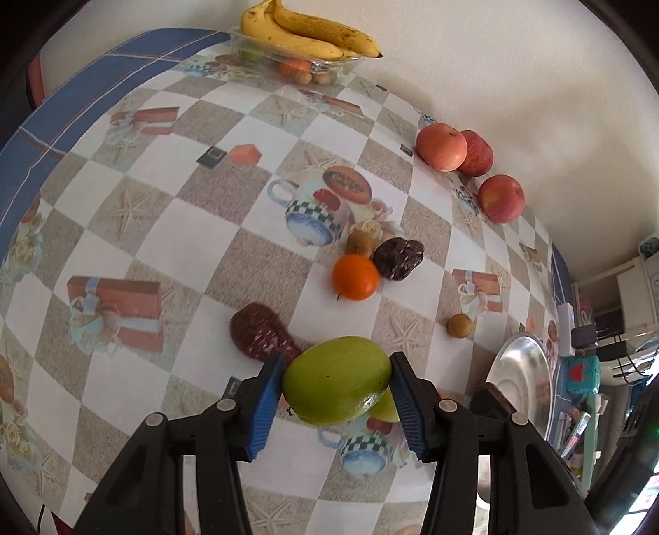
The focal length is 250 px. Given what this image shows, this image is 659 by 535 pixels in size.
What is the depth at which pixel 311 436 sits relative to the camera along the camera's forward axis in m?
0.160

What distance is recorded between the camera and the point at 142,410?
4.74 inches

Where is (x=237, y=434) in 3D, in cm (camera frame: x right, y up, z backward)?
(-2.9, -4.5, -6.5)

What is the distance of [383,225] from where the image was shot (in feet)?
0.770

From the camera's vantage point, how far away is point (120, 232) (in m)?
0.142

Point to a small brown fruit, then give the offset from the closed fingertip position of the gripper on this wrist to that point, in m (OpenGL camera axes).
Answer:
(459,324), offset (0.121, 0.001, -0.089)

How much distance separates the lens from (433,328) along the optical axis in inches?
9.00

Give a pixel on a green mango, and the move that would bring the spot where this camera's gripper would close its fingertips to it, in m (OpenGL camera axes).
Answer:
(337, 385), offset (0.002, -0.002, 0.039)

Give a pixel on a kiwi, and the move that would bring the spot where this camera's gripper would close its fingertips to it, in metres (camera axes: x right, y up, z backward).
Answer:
(359, 241), offset (0.021, 0.073, -0.069)

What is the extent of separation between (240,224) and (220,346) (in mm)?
94

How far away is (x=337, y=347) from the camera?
4.02 inches

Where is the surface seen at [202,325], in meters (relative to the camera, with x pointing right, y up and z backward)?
(-0.089, -0.024, -0.155)

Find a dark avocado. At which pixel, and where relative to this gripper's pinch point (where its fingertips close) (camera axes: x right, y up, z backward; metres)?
(263, 335), offset (-0.041, 0.008, -0.012)

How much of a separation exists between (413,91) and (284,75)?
0.225m

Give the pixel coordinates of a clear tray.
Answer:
(341,68)

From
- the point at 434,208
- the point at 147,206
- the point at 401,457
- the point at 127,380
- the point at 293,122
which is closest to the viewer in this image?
the point at 127,380

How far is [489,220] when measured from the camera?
32.5 cm

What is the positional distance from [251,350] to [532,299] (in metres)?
0.408

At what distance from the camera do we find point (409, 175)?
26.6 cm

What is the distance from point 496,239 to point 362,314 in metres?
0.262

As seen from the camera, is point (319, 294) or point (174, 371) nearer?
point (174, 371)

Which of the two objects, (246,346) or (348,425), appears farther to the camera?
(348,425)
